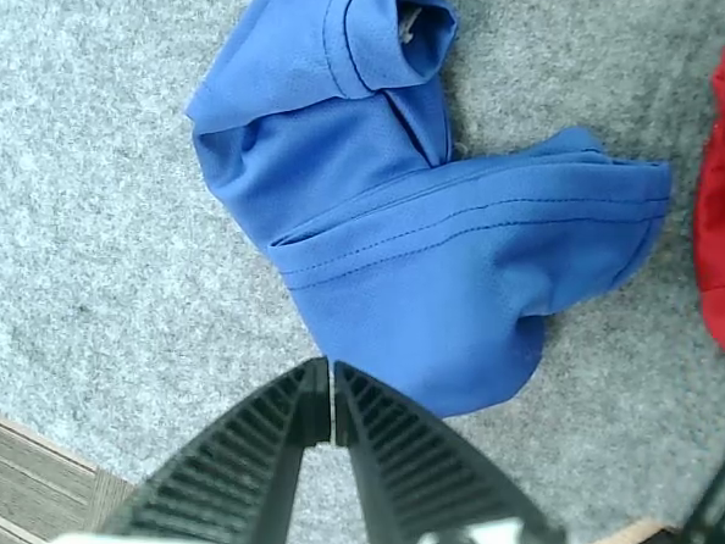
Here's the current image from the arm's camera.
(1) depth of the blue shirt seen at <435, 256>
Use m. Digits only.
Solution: 0.183
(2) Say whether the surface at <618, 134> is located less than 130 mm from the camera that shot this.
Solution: no
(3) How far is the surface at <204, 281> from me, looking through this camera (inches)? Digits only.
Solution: 10.2
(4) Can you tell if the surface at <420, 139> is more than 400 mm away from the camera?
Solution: no
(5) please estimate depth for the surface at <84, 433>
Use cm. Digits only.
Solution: 28.6
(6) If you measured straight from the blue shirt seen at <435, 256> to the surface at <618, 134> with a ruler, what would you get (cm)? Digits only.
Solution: 8.8
